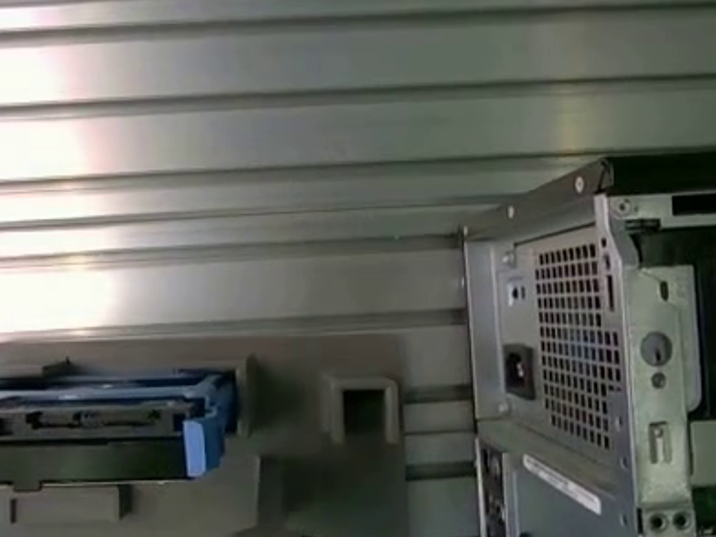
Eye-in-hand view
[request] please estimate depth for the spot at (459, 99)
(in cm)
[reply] ~39.3 cm.
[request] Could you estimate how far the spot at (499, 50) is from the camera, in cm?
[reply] ~39.7 cm.
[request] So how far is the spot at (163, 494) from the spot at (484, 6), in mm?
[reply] ~306 mm.
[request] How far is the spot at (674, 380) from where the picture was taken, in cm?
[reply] ~21.4 cm.
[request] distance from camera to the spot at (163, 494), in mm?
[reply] ~353 mm.
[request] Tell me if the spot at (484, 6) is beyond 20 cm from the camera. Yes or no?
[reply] Yes.
